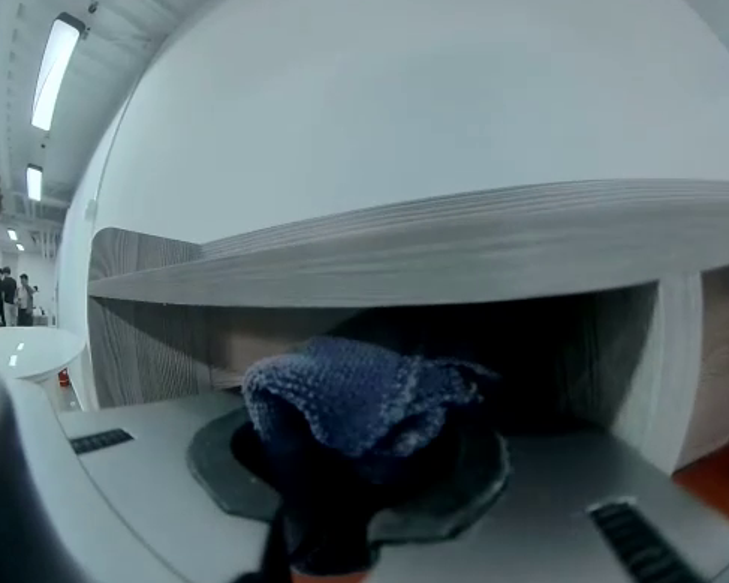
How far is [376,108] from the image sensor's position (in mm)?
180

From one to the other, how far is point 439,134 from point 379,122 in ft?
0.20

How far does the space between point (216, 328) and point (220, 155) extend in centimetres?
24.7

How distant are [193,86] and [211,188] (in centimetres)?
38.1

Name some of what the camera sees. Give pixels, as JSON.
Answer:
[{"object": "cloth", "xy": [352, 393]}]

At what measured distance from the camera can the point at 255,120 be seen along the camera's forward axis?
0.778 ft

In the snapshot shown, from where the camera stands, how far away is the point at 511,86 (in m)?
0.14

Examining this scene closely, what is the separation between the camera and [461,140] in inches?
6.17

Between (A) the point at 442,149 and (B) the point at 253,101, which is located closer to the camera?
(A) the point at 442,149

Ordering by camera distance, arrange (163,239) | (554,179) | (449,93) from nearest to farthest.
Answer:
(554,179), (449,93), (163,239)

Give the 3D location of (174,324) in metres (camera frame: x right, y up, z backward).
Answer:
(-0.210, -0.043, -0.208)

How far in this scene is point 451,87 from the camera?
155 millimetres

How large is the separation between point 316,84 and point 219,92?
0.828ft

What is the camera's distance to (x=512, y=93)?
0.14 metres

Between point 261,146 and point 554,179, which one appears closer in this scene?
point 554,179

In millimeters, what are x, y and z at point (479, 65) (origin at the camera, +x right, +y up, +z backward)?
(117, 216, -144)

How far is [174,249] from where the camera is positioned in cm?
20.7

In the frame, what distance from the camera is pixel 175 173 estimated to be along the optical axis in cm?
30.8
